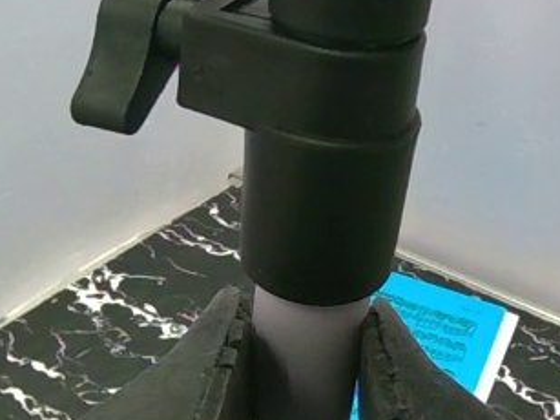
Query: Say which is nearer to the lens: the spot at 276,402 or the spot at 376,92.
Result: It looks like the spot at 376,92 is nearer.
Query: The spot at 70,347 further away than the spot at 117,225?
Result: no
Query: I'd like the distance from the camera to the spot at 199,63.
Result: I'd say 0.111 m.
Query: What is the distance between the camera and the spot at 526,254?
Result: Estimated at 0.811 m.
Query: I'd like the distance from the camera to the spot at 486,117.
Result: Its depth is about 0.778 m.
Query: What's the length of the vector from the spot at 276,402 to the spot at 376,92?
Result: Best guess: 0.058 m.
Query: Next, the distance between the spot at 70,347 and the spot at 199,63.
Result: Straight line: 0.622 m.
